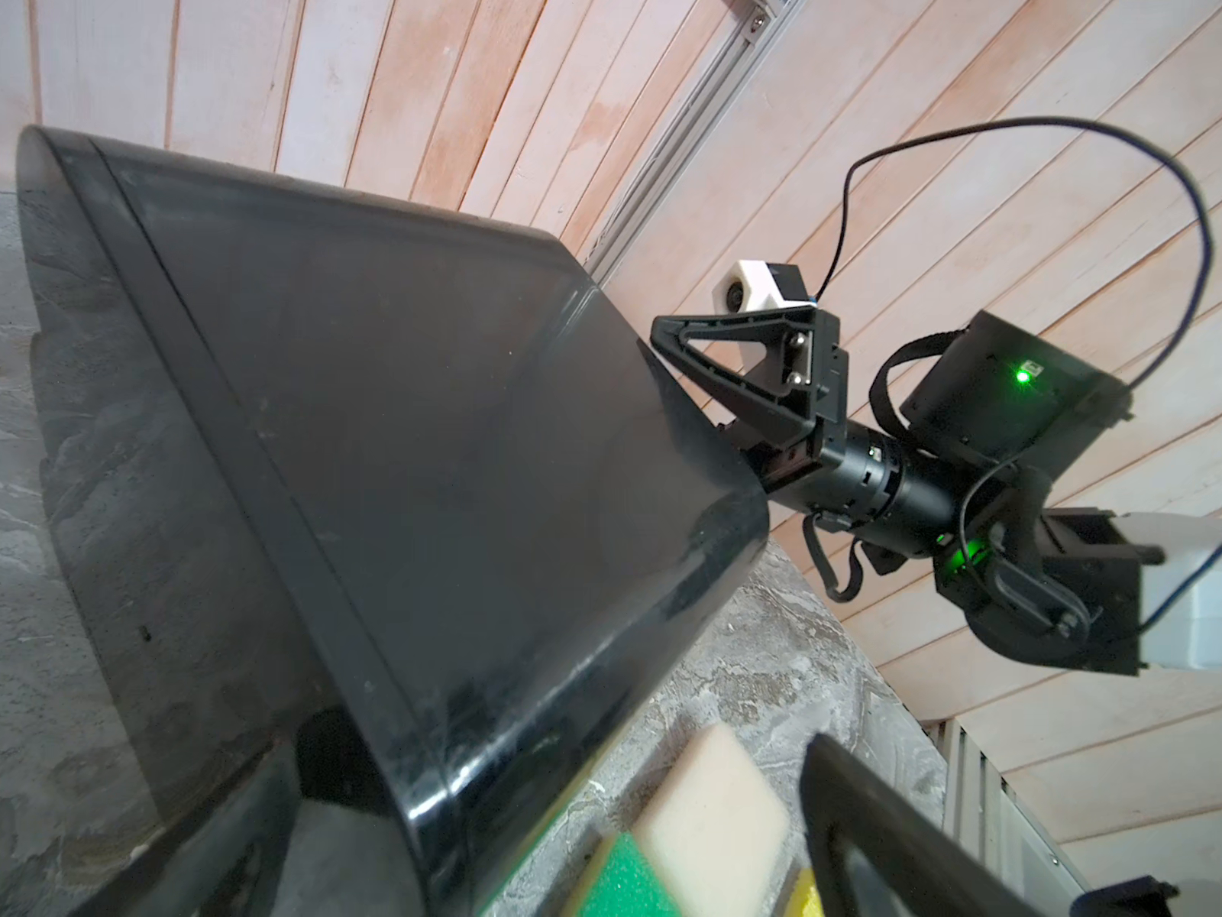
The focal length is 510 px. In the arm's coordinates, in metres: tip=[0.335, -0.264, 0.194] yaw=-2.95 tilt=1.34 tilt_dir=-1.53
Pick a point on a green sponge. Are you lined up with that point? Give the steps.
Green sponge: at (618, 889)
Going straight down, the gripper lands at: (540, 764)
Gap right in the picture ≈ 0.139 m
Gap up in the picture ≈ 0.019 m, ignoring height (the point only appears below the landing spot because of the viewpoint)
Picture right, in the arm's axes = (cos(yaw), sin(yaw)) = (cos(-2.95), sin(-2.95)) = (-0.982, -0.190)
Picture up, in the arm's axes = (-sin(yaw), cos(yaw)) = (0.190, -0.982)
Move = gap right · picture right + gap up · picture up = 0.139 · (-0.982, -0.190) + 0.019 · (0.190, -0.982) = (-0.133, -0.045) m
New position = tip + move = (0.335, -0.264) + (-0.133, -0.045) = (0.202, -0.309) m
Length of the move = √((-0.133)² + (-0.045)²) = 0.140 m
Lined up (within 0.02 m)? 0.140 ≥ 0.02, so no
